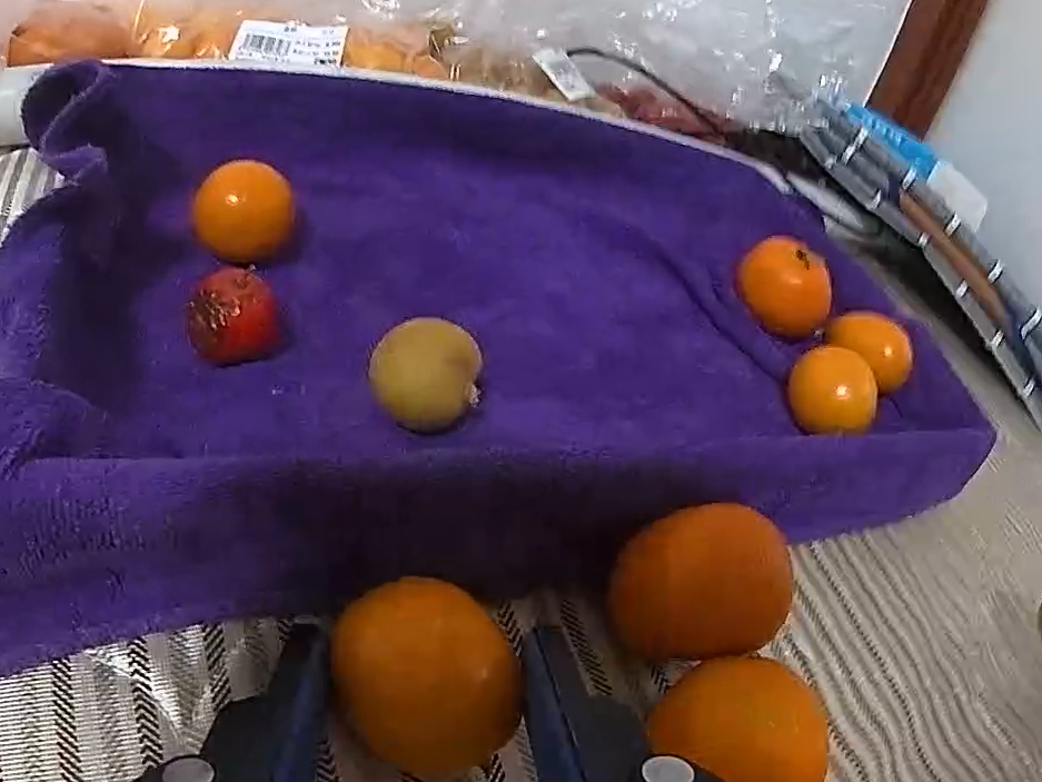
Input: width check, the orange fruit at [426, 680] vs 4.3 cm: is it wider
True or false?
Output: false
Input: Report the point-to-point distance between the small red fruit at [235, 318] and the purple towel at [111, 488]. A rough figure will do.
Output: approx. 7 cm
